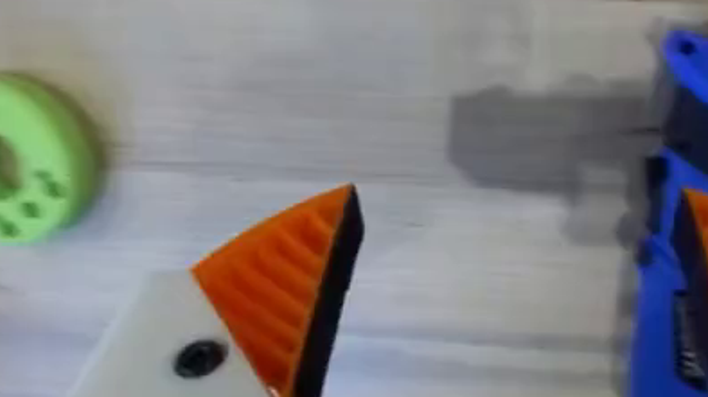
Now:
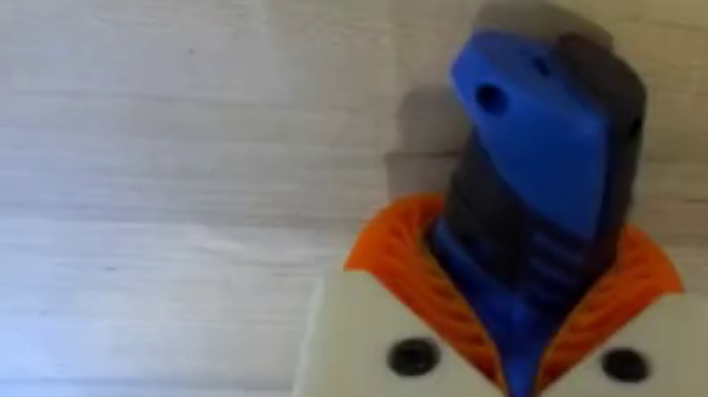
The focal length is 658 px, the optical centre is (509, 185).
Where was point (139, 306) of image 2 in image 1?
[427, 258]
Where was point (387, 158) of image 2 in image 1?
[598, 136]
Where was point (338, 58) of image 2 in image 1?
[577, 70]
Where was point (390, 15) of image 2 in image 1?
[608, 43]
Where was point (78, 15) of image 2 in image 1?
[448, 52]
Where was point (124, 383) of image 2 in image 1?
[399, 333]
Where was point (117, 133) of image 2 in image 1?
[449, 123]
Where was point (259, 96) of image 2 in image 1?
[531, 96]
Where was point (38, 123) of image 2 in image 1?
[409, 118]
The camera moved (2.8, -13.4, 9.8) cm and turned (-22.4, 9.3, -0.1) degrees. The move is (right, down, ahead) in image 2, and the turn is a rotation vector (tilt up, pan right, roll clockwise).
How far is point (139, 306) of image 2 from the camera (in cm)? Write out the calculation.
In image 1: (427, 258)
Lens distortion: small
With the camera's turn undone = (427, 258) rotated by (22.4, -9.3, 0.1) degrees = (309, -7)
Shift in y = -7 - 306 = -313 px
Pixels from centre = -7 - 185 = -192 px
Depth = (focal length * move down - pixels from centre * move ahead) / shift = (658 * (-13.4) - (-192) * 9.8) / (-313) = (-8817.2 - (-1881.6)) / (-313) = -6935.6 / (-313) = 22.2 cm
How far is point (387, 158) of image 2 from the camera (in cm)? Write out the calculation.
In image 1: (598, 136)
Lens distortion: small
With the camera's turn undone = (598, 136) rotated by (22.4, -9.3, 0.1) degrees = (494, -144)
Shift in y = -144 - 158 = -302 px
Pixels from centre = -144 - 185 = -329 px
Depth = (focal length * move down - pixels from centre * move ahead) / shift = (658 * (-13.4) - (-329) * 9.8) / (-302) = (-8817.2 - (-3224.2)) / (-302) = -5593 / (-302) = 18.5 cm
